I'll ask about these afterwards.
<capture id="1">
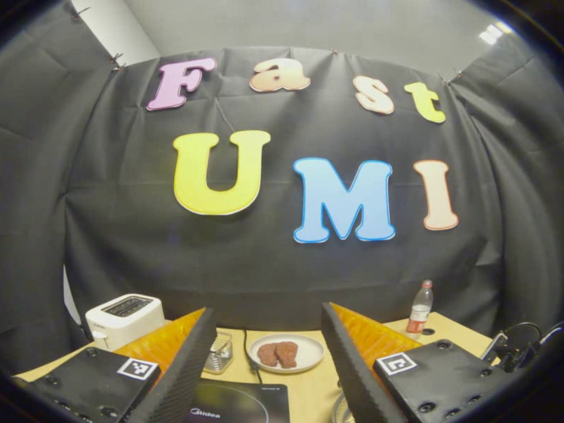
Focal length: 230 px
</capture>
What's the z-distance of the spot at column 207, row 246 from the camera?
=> 70.6 cm
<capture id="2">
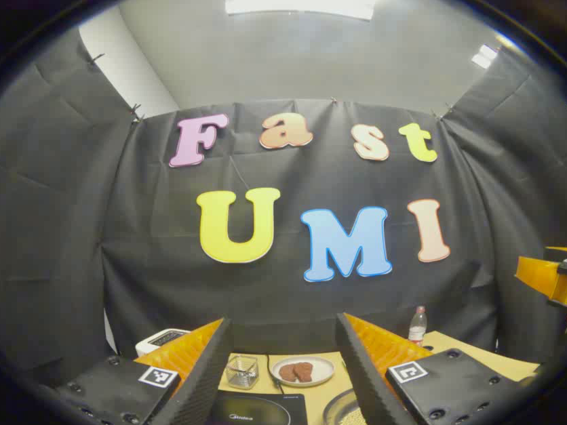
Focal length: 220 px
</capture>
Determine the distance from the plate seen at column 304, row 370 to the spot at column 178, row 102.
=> 346.8 cm
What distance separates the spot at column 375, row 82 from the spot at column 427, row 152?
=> 173.8 cm
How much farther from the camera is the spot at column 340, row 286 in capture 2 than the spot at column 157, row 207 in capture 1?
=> 10.5 cm
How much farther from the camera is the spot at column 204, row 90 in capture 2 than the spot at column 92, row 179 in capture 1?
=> 167.3 cm
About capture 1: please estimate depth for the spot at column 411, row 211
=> 76.8 cm
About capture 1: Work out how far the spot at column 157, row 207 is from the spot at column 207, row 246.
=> 24.1 cm
